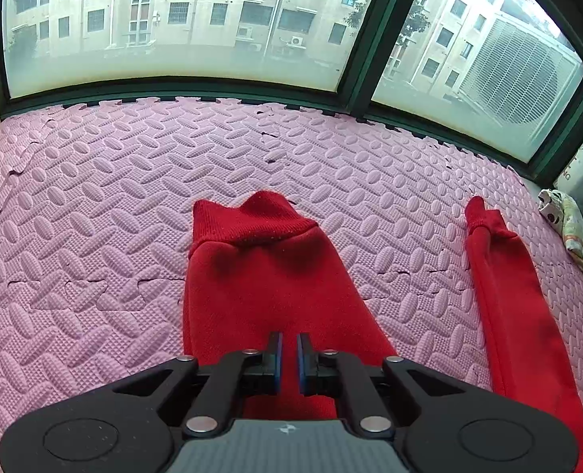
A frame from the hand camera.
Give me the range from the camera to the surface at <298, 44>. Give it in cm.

Somewhere near 38.4cm.

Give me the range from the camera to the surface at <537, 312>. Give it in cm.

Maybe 23.3cm.

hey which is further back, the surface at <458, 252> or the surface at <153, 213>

The surface at <458, 252> is further.

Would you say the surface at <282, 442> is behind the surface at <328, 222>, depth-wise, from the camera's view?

no

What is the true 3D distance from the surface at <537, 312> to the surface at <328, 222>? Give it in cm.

Somewhere around 25.3cm.

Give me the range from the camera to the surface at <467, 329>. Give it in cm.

Close to 21.6cm.

